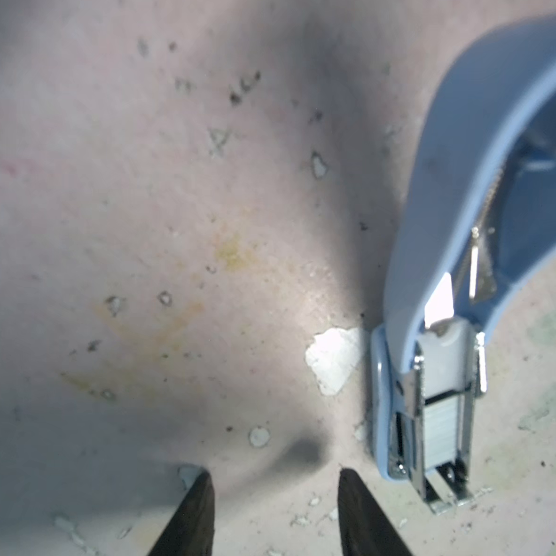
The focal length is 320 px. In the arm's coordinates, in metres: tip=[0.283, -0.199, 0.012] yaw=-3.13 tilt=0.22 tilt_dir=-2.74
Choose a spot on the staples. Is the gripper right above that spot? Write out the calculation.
Staples: at (442, 426)
Where the gripper would land: (268, 468)
Gap right in the picture ≈ 0.044 m
Gap up in the picture ≈ 0.022 m
Picture right, in the arm's axes = (cos(yaw), sin(yaw)) = (cos(-3.13), sin(-3.13)) = (-1.000, -0.012)
Picture up, in the arm's axes = (-sin(yaw), cos(yaw)) = (0.012, -1.000)
Move = gap right × picture right + gap up × picture up = 0.044 × (-1.000, -0.012) + 0.022 × (0.012, -1.000) = (-0.044, -0.023) m
New position = tip + move = (0.283, -0.199) + (-0.044, -0.023) = (0.239, -0.222) m
Length of the move = √((-0.044)² + (-0.023)²) = 0.050 m
Lined up (within 0.02 m)? 0.050 ≥ 0.02, so no
